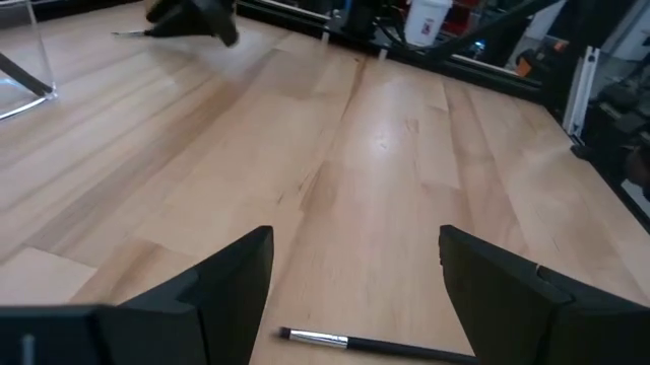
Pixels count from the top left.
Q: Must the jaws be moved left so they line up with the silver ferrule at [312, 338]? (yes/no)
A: Yes
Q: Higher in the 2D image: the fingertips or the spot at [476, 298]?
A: The fingertips are higher in the 2D image.
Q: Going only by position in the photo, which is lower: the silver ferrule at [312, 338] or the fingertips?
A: In the photo, the silver ferrule at [312, 338] appears lower than the fingertips.
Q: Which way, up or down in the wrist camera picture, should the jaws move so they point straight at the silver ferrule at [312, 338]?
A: Direction: down.
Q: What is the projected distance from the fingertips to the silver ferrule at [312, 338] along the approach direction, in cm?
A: The silver ferrule at [312, 338] is 3.9 cm ahead.
